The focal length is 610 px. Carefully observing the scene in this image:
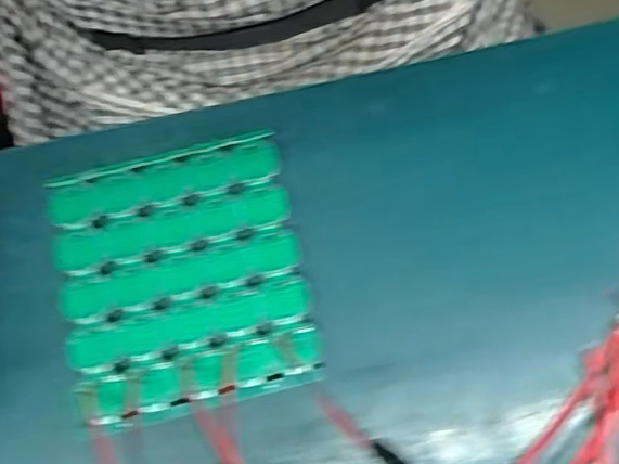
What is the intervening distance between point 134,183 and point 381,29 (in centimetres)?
17.5

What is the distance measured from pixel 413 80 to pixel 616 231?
0.400ft

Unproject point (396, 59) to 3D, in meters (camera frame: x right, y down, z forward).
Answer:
(0.057, -0.113, 0.382)

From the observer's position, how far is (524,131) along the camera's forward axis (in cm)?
29.0

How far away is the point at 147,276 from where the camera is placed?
0.970 feet

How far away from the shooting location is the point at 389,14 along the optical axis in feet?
1.203

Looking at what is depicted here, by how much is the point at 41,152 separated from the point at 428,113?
0.199 m

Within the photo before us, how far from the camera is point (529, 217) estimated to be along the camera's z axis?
0.946 ft

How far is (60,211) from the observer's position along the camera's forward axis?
0.302m

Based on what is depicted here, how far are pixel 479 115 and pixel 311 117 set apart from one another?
0.275 ft

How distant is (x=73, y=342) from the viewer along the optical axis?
294 millimetres

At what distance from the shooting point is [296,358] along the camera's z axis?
0.938 ft

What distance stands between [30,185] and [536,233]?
9.95 inches

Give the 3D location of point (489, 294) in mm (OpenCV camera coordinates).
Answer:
(87, 28, 290)

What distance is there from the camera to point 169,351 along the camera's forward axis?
29.2cm

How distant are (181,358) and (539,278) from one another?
0.169 meters

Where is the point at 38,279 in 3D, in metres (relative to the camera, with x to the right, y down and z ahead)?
(-0.132, 0.021, 0.319)

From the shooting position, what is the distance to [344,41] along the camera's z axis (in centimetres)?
36.1
